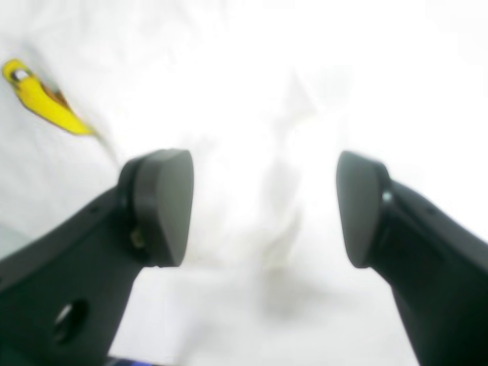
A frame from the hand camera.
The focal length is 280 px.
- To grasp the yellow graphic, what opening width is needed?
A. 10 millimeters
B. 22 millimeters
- B
